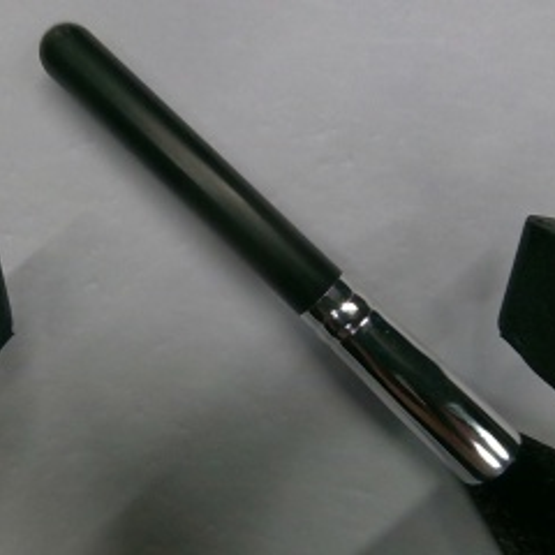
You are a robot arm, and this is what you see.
Comparing the real dimensions of the slim dark handle @ (84, 68) and the shiny metal sleeve @ (472, 440), the bigger is the slim dark handle.
The vector from the shiny metal sleeve @ (472, 440) to the slim dark handle @ (84, 68) has a length of 10.2cm.
Width-wise, the slim dark handle @ (84, 68) comes in at 1.1cm.
The true width of the shiny metal sleeve @ (472, 440) is 1.2cm.
